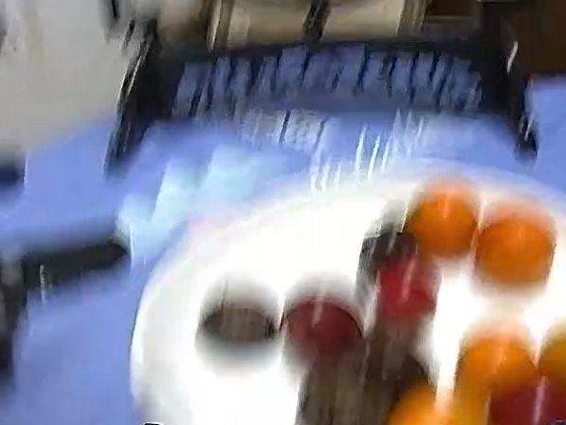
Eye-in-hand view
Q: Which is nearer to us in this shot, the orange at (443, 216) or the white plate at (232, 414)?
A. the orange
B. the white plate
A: B
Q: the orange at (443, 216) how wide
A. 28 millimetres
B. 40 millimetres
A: B
